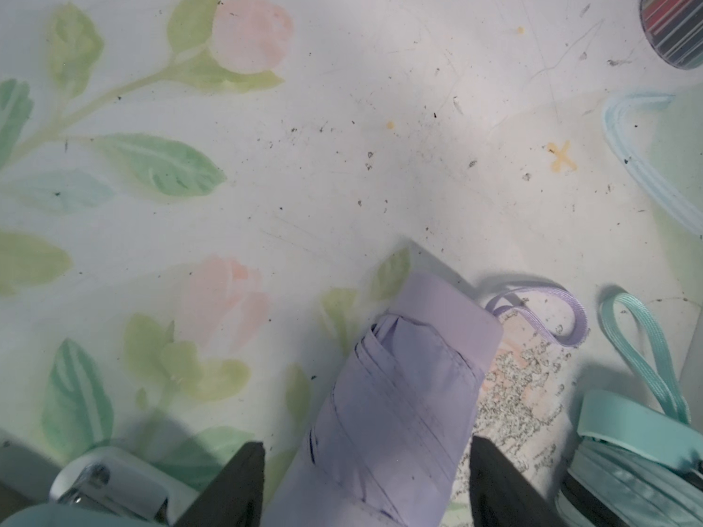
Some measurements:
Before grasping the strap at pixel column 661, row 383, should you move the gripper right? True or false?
True
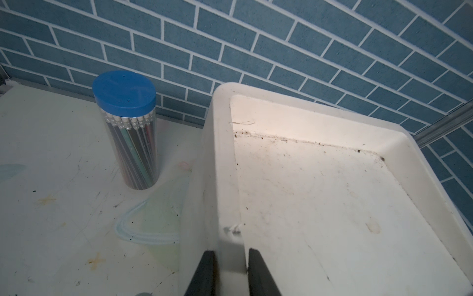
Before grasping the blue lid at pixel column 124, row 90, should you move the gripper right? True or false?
False
